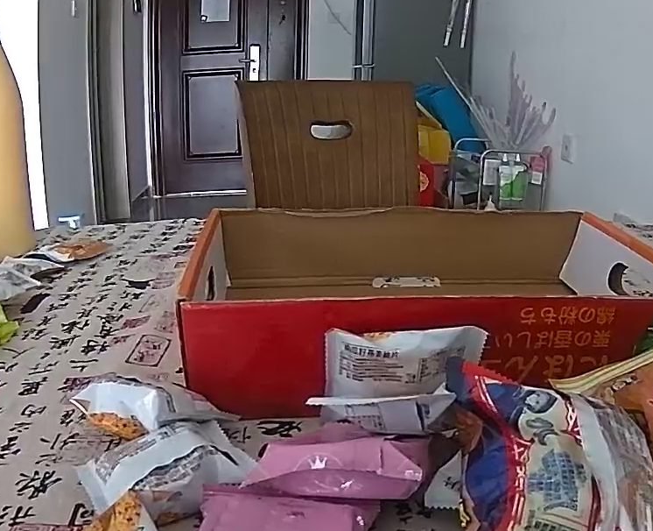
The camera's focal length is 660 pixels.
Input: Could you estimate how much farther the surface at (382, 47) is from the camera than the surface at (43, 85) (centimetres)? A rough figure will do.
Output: About 47 cm.
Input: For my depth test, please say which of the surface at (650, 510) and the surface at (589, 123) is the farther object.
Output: The surface at (589, 123) sits farther back.
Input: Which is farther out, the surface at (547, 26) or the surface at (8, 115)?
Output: The more distant is the surface at (547, 26).
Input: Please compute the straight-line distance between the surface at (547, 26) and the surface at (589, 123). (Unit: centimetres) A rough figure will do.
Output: Approximately 52 cm.
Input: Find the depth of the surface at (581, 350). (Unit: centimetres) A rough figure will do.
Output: 35 cm, roughly.
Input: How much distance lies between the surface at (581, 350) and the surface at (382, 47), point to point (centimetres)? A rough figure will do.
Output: Close to 303 cm.
